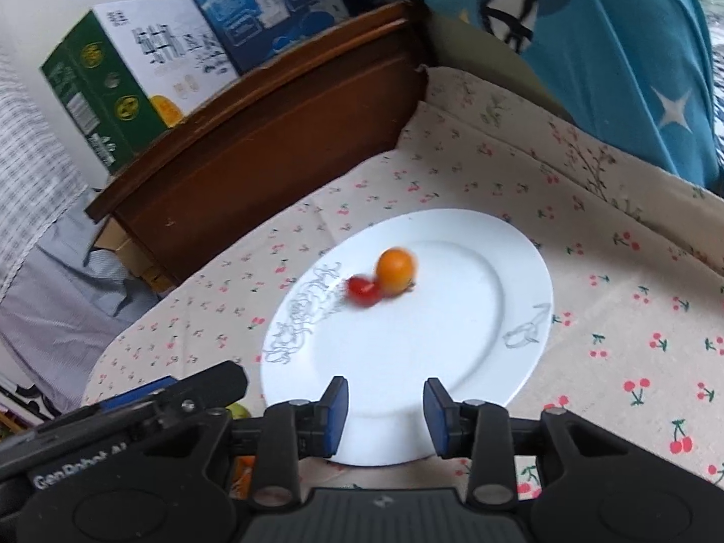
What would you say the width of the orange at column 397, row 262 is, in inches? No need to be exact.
1 in.
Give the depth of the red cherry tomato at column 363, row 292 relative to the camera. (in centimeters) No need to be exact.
27 cm.
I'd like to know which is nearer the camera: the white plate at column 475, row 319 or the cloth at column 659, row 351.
The cloth.
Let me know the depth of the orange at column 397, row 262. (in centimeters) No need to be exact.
25 cm.
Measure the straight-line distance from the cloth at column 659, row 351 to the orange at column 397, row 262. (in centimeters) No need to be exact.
17 cm.
